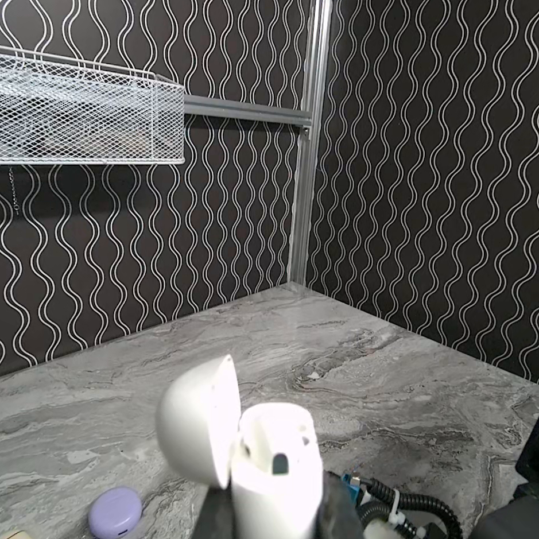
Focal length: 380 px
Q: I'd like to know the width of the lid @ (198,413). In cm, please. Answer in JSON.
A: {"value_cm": 2.0}
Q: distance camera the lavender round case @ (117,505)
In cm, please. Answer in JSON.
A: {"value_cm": 39.0}
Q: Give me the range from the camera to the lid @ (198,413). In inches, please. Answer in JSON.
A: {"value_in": 3.3}
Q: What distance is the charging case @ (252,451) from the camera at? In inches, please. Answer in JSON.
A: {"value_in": 3.4}
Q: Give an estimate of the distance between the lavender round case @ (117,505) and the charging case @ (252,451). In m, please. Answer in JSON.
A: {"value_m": 0.387}
